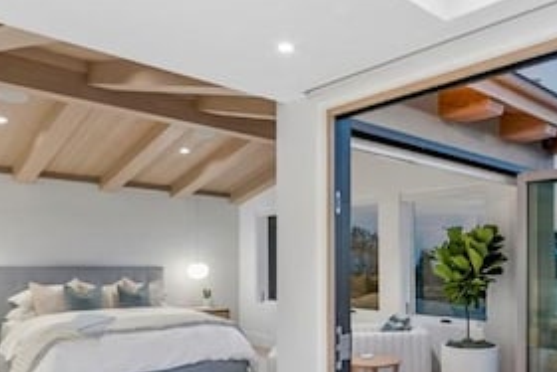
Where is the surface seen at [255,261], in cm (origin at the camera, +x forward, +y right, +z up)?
(895, -31, -130)

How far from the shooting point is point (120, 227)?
8.40 m

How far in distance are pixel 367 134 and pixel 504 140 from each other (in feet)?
5.89

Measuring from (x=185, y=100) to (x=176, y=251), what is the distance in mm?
3860

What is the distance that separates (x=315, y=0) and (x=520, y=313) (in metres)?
3.50

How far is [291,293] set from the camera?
3001 millimetres

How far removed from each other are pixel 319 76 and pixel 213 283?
6.70 m

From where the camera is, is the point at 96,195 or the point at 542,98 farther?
the point at 96,195

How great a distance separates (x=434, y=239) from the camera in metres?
5.83

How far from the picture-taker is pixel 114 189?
8346mm

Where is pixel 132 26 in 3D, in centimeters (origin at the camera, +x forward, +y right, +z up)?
(236, -53, 60)

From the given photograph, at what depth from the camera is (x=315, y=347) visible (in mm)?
2778

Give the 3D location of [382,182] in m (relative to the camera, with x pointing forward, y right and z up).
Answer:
(6.24, 1.29, 0.04)

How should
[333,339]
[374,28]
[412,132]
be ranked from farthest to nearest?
[412,132] > [333,339] > [374,28]

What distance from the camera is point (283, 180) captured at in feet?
10.4

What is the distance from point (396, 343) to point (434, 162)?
6.32 feet

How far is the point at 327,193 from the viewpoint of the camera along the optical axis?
9.35ft

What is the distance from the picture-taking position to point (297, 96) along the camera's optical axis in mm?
3063

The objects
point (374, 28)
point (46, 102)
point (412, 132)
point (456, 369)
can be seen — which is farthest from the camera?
point (46, 102)

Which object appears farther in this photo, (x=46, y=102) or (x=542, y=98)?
(x=46, y=102)

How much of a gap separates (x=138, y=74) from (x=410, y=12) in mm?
2955

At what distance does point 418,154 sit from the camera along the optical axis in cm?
378
